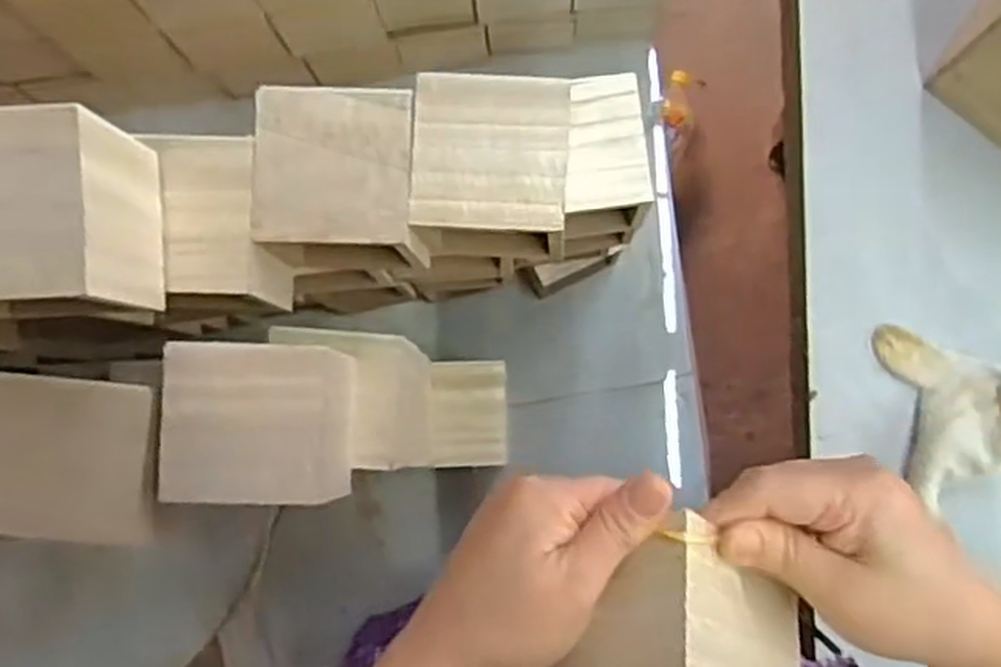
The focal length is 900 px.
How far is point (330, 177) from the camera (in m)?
0.519
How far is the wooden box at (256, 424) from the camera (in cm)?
54.6
